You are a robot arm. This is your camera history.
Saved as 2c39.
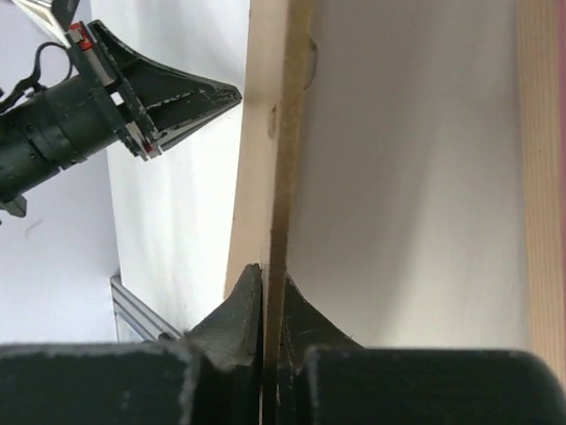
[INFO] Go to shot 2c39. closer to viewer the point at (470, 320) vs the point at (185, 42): The point at (470, 320).
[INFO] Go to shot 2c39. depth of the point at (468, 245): 24.0 cm.
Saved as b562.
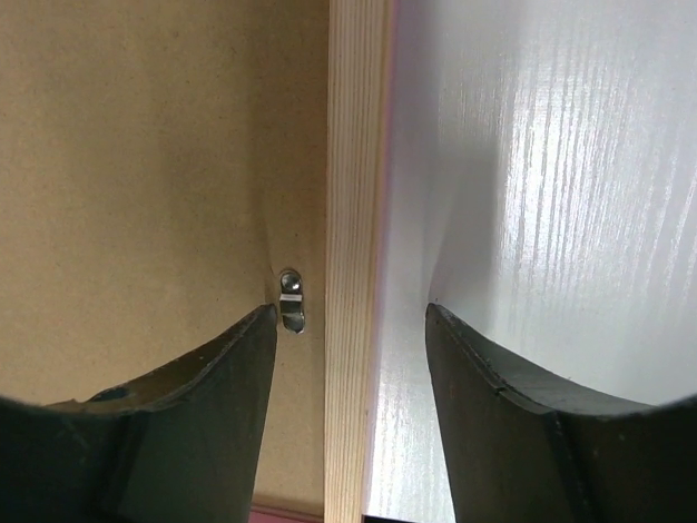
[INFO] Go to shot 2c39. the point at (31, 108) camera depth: 28.7 cm.
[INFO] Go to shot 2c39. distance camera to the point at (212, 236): 44.5 cm.
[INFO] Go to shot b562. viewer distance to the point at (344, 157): 12.4 cm.
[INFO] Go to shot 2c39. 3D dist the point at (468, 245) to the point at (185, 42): 34.7 cm.
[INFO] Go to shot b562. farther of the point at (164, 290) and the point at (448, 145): The point at (164, 290).
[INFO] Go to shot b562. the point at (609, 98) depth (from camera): 11.8 cm.
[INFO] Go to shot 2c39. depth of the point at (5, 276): 61.6 cm.
